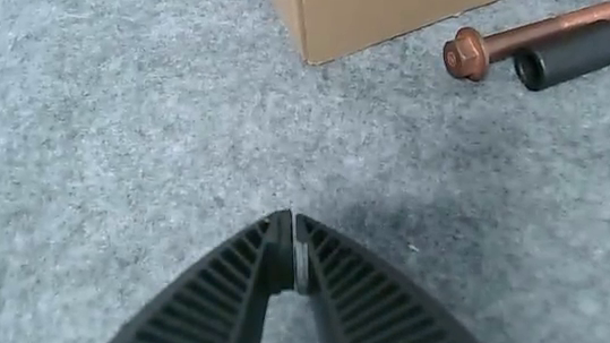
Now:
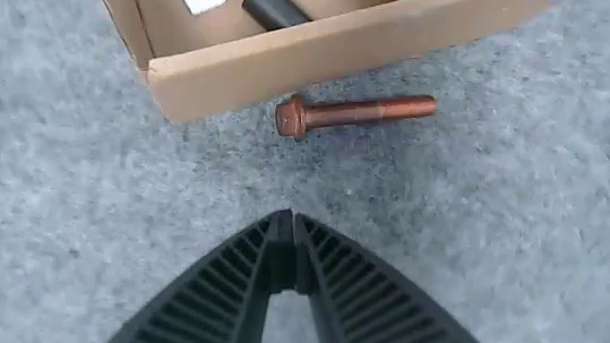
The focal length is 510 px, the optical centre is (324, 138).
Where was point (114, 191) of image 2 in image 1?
[258, 134]
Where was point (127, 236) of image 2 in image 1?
[274, 179]
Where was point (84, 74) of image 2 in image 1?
[218, 32]
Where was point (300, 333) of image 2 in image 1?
[499, 280]
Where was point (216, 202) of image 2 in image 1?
[368, 137]
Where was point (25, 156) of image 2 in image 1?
[165, 108]
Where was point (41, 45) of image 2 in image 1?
[176, 13]
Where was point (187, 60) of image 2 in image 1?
out of view
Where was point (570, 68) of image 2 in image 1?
out of view
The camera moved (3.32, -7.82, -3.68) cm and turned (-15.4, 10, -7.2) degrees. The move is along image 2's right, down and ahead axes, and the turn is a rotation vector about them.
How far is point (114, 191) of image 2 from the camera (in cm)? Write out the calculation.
Match in image 1: (258, 134)
Lens distortion: small
Without the rotation = (258, 134) rotated by (15.4, -10, 7.2) degrees = (169, -25)
Parallax in y = -25 - 191 = -216 px
Pixels from centre = -25 - 138 = -163 px
Depth = (focal length * move down - pixels from centre * move ahead) / parallax = (510 * (-7.82) - (-163) * (-3.68)) / (-216) = (-3988.2 - 599.84) / (-216) = -4588.04 / (-216) = 21.2 cm
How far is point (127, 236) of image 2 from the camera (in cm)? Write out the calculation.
Match in image 1: (274, 179)
Lens distortion: small
Without the rotation = (274, 179) rotated by (15.4, -10, 7.2) degrees = (184, 27)
Parallax in y = 27 - 236 = -209 px
Pixels from centre = 27 - 138 = -111 px
Depth = (focal length * move down - pixels from centre * move ahead) / parallax = (510 * (-7.82) - (-111) * (-3.68)) / (-209) = (-3988.2 - 408.48) / (-209) = -4396.68 / (-209) = 21.0 cm
